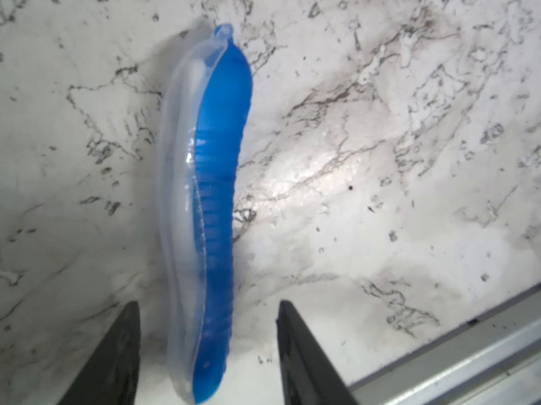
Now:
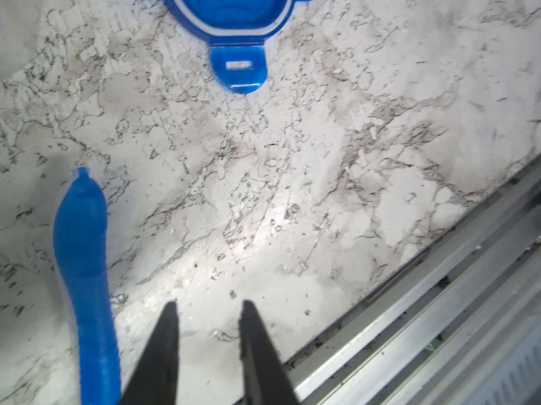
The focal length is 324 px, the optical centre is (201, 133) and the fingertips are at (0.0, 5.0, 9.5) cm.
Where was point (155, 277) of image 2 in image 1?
[295, 194]
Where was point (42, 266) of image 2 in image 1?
[147, 152]
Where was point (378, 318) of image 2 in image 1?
out of view
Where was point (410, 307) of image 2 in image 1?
out of view
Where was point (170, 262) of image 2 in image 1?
[317, 177]
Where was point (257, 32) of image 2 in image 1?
out of view
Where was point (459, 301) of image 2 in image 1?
out of view
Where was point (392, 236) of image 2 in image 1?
out of view
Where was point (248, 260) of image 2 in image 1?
[421, 193]
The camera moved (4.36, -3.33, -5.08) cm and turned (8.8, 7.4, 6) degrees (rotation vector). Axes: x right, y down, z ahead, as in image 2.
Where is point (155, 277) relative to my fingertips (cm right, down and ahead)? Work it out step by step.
In image 1: (295, 194)
Lens distortion: small
With the camera's turn undone = (295, 194) rotated by (-8.8, -7.4, -6) degrees = (262, 236)
Shift in x = 262 - 155 = 107 px
Pixels from centre = 262 - 201 = 61 px
Depth = (focal length × move right - pixels from centre × move ahead) / shift = (324 × 4.36 - 61 × (-5.08)) / 107 = (1412.64 - (-309.88)) / 107 = 1722.52 / 107 = 16.1 cm
Right of the camera ≈ -2.3 cm
Down from the camera ≈ 6.7 cm
From the fingertips = (right, down, depth) - fingertips = (-2.3, 6.7, 16.1) - (0.0, 5.0, 9.5) = (-2.3, 1.7, 6.6) cm
Between the fingers? no
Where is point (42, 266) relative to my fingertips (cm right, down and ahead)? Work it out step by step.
In image 1: (147, 152)
Lens distortion: small
With the camera's turn undone = (147, 152) rotated by (-8.8, -7.4, -6) degrees = (106, 212)
Shift in x = 106 - 42 = 64 px
Pixels from centre = 106 - 201 = -95 px
Depth = (focal length × move right - pixels from centre × move ahead) / shift = (324 × 4.36 - (-95) × (-5.08)) / 64 = (1412.64 - 482.6) / 64 = 930.04 / 64 = 14.5 cm
Right of the camera ≈ -7.2 cm
Down from the camera ≈ 5.6 cm
From the fingertips = (right, down, depth) - fingertips = (-7.2, 5.6, 14.5) - (0.0, 5.0, 9.5) = (-7.2, 0.6, 5.0) cm
Between the fingers? no
